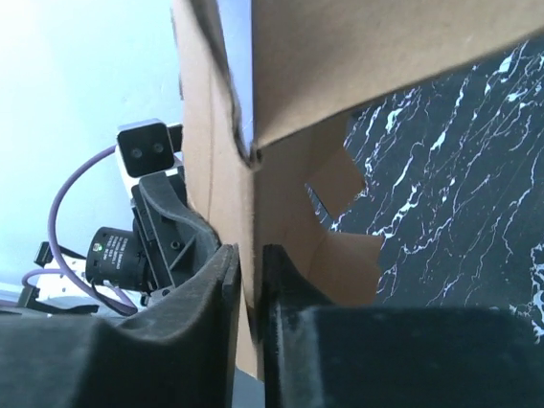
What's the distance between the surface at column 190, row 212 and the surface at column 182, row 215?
Around 0.6 centimeters.
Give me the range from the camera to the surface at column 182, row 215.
The camera is 24.4 centimeters from the surface at column 182, row 215.
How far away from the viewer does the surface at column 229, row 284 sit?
10.0 centimeters or so.
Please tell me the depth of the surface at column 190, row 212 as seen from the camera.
I'd estimate 24.5 centimeters.
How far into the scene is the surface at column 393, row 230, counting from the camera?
It's about 51.8 centimeters away.
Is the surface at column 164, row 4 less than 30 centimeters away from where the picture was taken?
Nope
